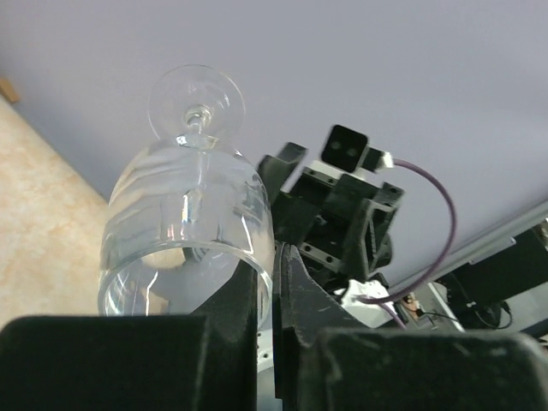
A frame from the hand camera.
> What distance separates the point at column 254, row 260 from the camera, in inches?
4.8 inches.
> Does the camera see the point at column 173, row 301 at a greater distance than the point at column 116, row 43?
No.
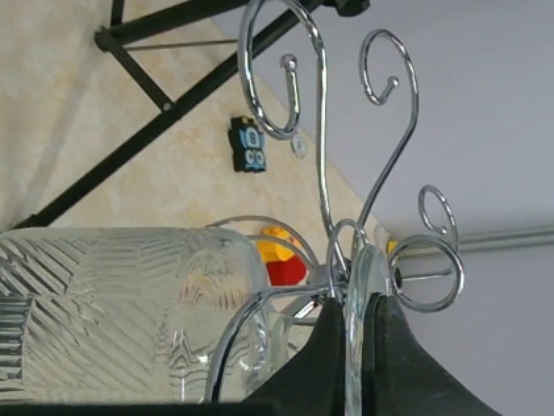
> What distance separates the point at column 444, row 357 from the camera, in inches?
41.1 inches.
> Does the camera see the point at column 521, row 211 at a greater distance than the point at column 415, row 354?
Yes.
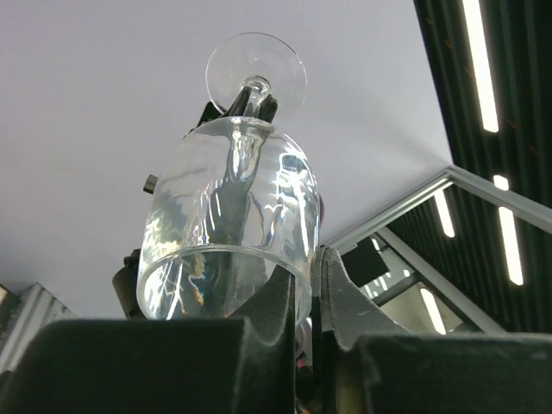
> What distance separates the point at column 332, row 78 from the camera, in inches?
29.2 inches.
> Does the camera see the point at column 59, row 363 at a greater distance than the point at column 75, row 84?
No.
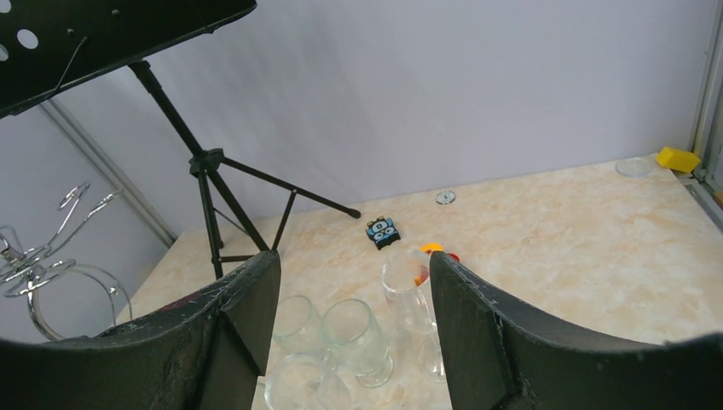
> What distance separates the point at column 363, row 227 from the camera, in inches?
30.0 inches.
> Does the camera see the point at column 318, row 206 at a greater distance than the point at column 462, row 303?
Yes.
